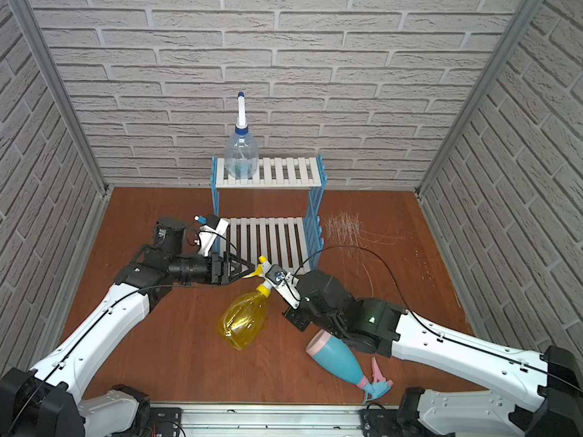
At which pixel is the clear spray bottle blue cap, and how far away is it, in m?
(241, 154), 0.888 m
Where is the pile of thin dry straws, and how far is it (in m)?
(352, 239), 1.094 m
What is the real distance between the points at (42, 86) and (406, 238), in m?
1.169
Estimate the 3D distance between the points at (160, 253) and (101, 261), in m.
0.514
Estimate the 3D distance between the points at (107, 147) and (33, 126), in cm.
27.7
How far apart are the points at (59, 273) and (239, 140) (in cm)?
68.0
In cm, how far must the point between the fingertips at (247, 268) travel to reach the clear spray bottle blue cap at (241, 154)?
31.8
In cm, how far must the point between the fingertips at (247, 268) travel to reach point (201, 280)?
11.3
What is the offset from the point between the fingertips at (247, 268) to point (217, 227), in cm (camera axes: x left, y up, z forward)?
6.4, 9.1, -2.9
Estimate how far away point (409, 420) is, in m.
0.646
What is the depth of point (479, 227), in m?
0.971
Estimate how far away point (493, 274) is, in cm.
91.4
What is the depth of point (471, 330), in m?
0.913
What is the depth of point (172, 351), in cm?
86.4
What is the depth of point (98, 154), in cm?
116.2
